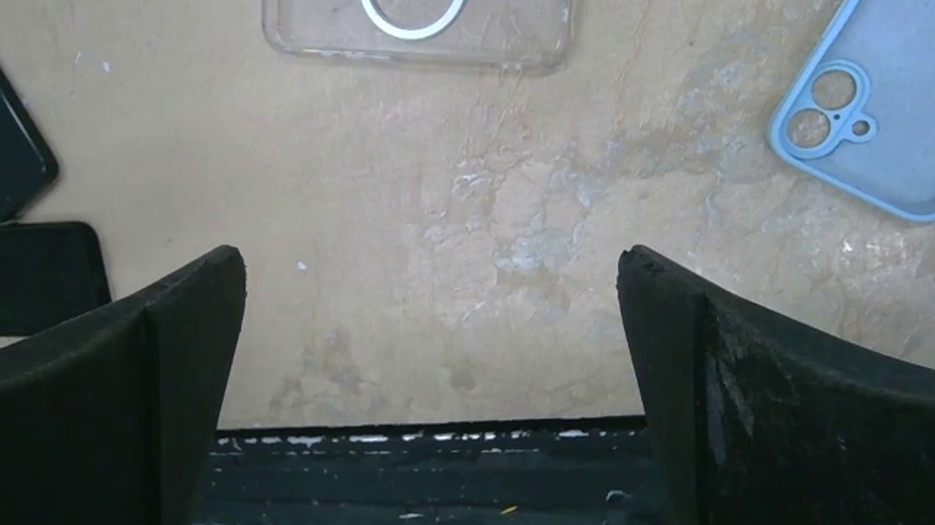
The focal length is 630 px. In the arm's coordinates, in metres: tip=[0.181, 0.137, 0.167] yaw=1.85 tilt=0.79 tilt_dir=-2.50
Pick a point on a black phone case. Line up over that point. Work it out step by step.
Black phone case: at (7, 293)
Going straight down, the gripper lands at: (549, 172)
Error right in the picture ≈ -0.359 m
Error up in the picture ≈ -0.098 m
Picture right, in the arm's axes = (cos(yaw), sin(yaw)) = (cos(1.85), sin(1.85)) = (-0.276, 0.961)
Picture up, in the arm's axes = (-sin(yaw), cos(yaw)) = (-0.961, -0.276)
Move = error right · picture right + error up · picture up = -0.359 · (-0.276, 0.961) + (-0.098) · (-0.961, -0.276) = (0.193, -0.318) m
Target = tip + move = (0.181, 0.137) + (0.193, -0.318) = (0.374, -0.181) m
Distance to move = √(0.193² + (-0.318)²) = 0.372 m
Lined up to begin with (within 0.02 m)? 0.372 ≥ 0.02, so no
